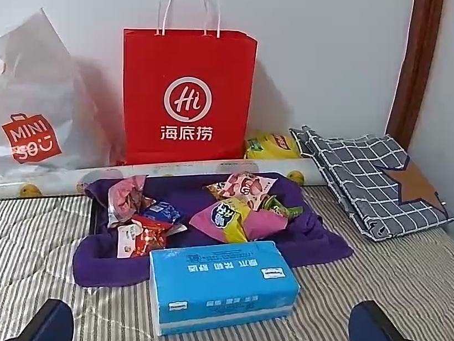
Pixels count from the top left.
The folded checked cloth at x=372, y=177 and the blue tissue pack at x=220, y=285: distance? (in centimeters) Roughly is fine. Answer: 47 centimeters.
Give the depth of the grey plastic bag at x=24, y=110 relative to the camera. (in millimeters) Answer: 481 millimeters.
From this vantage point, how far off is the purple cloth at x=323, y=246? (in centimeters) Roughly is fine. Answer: 47 centimeters.
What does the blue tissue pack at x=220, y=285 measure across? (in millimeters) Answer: 94 millimeters.
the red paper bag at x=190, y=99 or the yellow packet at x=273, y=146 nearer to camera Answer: The red paper bag.
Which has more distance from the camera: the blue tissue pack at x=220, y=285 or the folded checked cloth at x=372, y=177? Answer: The folded checked cloth.
